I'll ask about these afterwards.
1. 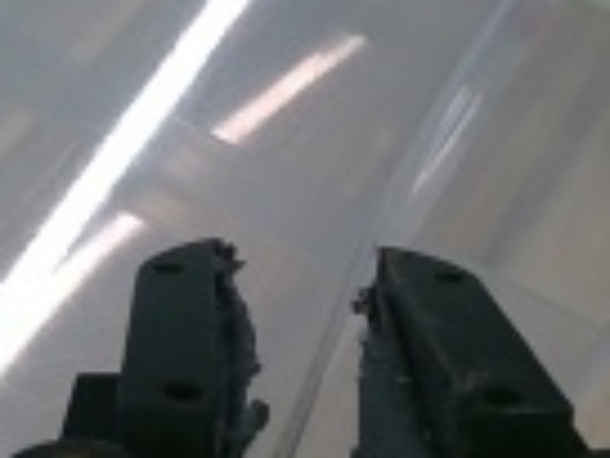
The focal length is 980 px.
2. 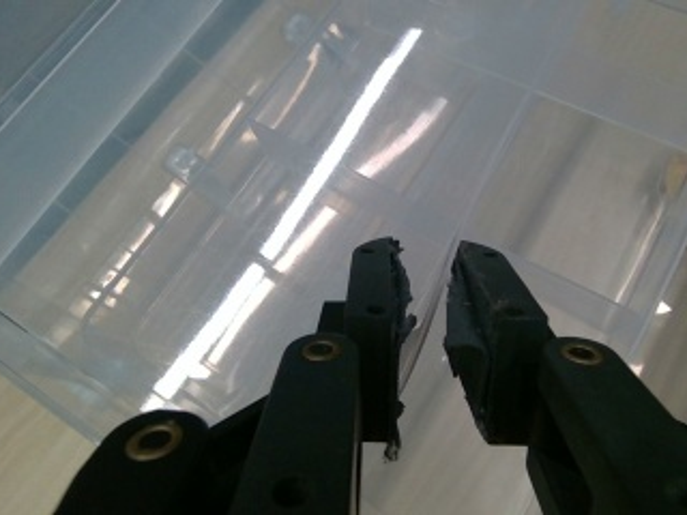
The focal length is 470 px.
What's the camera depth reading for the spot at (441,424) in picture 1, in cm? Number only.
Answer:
8.3
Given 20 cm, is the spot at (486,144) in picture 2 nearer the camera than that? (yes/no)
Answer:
no
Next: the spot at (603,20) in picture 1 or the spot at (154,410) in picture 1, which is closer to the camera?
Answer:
spot at (154,410) in picture 1
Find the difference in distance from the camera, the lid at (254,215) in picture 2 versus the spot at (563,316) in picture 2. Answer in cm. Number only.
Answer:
5.5
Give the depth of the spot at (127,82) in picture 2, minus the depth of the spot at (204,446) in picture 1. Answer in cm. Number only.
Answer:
29.7
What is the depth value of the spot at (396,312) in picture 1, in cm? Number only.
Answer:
10.1
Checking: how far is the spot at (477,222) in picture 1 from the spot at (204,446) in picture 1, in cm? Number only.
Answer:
23.9
